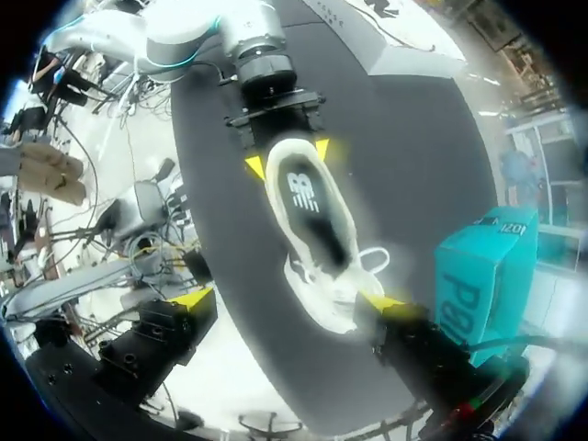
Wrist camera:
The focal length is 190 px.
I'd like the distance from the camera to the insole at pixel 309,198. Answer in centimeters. 25.5 cm
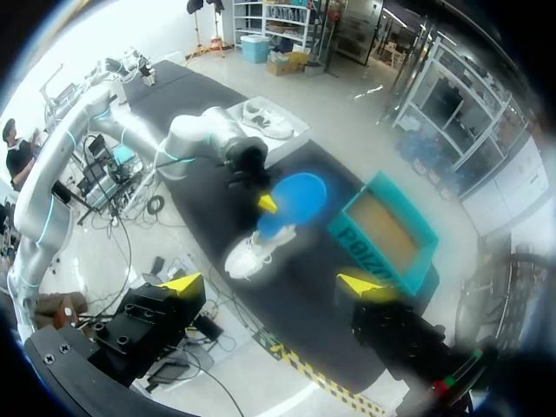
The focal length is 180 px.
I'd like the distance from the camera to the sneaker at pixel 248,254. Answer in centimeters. 54.8 cm
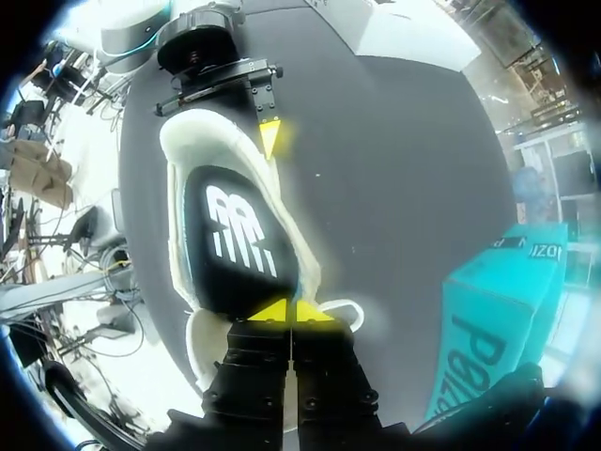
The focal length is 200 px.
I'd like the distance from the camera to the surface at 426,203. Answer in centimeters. 20.8 cm
